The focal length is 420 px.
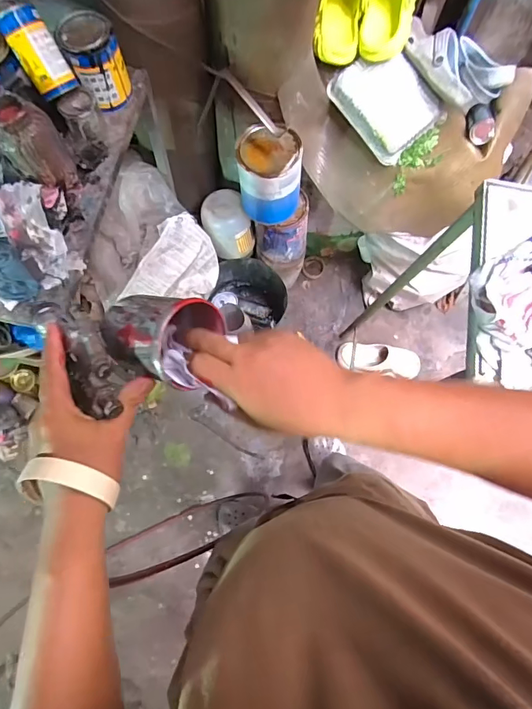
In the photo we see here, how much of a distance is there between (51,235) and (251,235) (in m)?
0.682

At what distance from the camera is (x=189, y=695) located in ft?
0.909

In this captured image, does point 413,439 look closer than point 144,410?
Yes

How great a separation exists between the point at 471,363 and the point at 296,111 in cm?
81.8

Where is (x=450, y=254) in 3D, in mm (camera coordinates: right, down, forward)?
(596, -325, 1370)

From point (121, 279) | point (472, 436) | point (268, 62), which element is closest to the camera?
point (472, 436)

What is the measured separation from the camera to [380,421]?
333 millimetres

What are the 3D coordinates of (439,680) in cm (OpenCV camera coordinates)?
(8.7, 16.4, 21.3)

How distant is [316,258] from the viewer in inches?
63.37

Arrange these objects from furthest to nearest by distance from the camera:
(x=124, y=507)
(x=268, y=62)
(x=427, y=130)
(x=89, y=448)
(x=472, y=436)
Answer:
(x=124, y=507)
(x=427, y=130)
(x=268, y=62)
(x=89, y=448)
(x=472, y=436)

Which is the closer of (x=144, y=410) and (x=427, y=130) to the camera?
(x=427, y=130)

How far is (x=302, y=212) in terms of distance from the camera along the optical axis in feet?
3.977

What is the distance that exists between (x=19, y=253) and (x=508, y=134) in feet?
3.605

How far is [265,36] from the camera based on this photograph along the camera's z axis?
85.7 centimetres

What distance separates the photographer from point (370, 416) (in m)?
0.334

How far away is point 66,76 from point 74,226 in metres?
0.267

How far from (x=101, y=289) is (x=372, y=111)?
850 millimetres

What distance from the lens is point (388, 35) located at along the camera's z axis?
943 mm

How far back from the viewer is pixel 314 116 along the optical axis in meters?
1.078

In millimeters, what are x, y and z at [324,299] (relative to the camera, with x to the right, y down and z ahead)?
(219, -206, 1577)

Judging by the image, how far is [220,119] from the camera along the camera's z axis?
113.9 cm

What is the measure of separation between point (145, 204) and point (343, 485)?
0.945m
